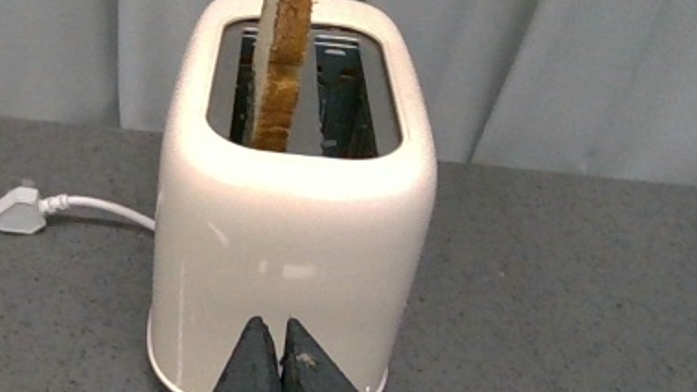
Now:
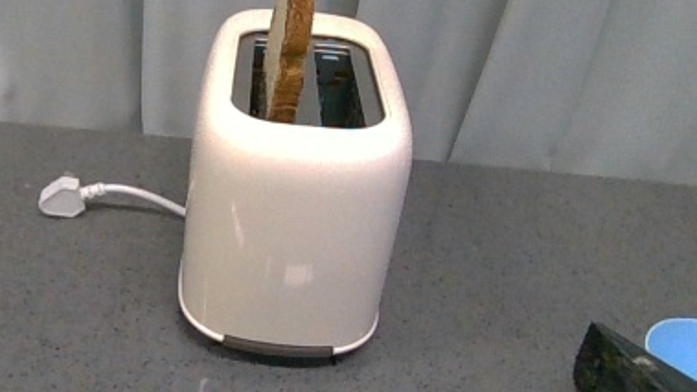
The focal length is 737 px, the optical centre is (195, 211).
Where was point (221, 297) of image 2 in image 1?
[196, 355]
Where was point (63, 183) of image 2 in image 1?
[19, 195]
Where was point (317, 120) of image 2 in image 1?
[316, 141]
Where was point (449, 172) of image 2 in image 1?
[471, 176]
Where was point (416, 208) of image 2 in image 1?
[433, 222]
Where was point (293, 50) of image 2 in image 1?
[284, 57]
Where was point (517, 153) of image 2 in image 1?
[550, 155]
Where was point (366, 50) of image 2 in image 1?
[379, 45]
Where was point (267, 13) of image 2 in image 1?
out of view
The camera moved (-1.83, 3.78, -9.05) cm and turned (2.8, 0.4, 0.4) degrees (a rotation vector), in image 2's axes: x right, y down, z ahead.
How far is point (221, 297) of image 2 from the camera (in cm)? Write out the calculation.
Match in image 1: (196, 355)
Lens distortion: small
Corrected for the turn = (196, 355) rotated by (-2.8, -0.4, -0.4) degrees = (192, 393)
Disparity in y = 393 - 297 = 96 px
Pixels from centre = 393 - 211 = 182 px
Depth = (focal length * move down - pixels from centre * move ahead) / disparity = (737 * 3.78 - 182 * (-9.05)) / 96 = (2785.86 - (-1647.1)) / 96 = 4432.96 / 96 = 46.2 cm
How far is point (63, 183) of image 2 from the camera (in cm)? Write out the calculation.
Match in image 1: (19, 195)
Lens distortion: small
Corrected for the turn = (19, 195) rotated by (-2.8, -0.4, -0.4) degrees = (14, 232)
Disparity in x = 14 - 63 = -49 px
Pixels from centre = 14 - 195 = -181 px
Depth = (focal length * move right - pixels from centre * move ahead) / disparity = (737 * (-1.83) - (-181) * (-9.05)) / (-49) = (-1348.71 - 1638.05) / (-49) = -2986.76 / (-49) = 61.0 cm
